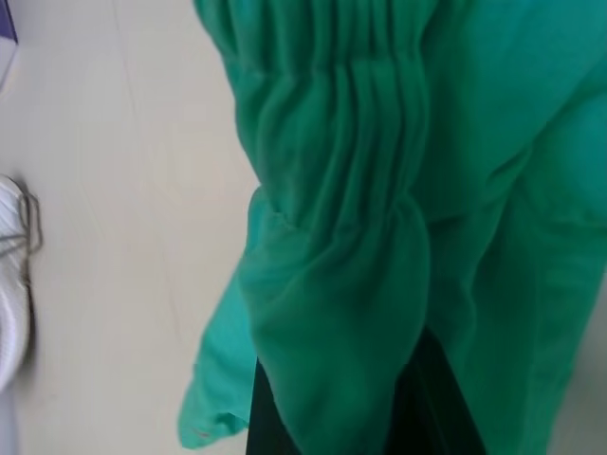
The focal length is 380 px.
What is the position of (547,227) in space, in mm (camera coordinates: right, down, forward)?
(68, -1, 102)

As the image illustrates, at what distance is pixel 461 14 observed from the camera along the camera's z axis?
8.4cm

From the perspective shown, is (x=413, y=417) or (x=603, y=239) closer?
(x=413, y=417)

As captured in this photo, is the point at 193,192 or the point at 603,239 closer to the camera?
the point at 603,239

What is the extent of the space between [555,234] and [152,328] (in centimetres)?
26.7

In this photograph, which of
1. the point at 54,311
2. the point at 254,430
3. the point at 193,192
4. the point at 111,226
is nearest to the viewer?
the point at 254,430

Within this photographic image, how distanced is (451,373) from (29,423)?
0.55 meters

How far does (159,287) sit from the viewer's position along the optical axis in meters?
0.27

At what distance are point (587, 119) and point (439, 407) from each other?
86mm

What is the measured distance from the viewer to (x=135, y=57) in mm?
293

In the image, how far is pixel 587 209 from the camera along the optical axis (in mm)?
98

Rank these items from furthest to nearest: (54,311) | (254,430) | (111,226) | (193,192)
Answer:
(54,311) → (111,226) → (193,192) → (254,430)

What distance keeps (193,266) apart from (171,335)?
0.06m

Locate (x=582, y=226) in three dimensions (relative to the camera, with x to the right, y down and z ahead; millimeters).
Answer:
(76, -1, 100)

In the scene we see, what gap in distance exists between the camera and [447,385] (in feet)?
0.21

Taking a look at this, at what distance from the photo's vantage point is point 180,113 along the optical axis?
0.838 ft

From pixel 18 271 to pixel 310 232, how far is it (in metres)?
0.49

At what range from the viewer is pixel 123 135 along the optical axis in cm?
30.4

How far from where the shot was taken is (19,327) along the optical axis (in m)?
0.41

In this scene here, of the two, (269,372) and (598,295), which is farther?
(598,295)

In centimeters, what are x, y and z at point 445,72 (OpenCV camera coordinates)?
(3.2, -3.6, 8.4)

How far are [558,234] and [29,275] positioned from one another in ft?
1.71

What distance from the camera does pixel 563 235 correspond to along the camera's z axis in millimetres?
102
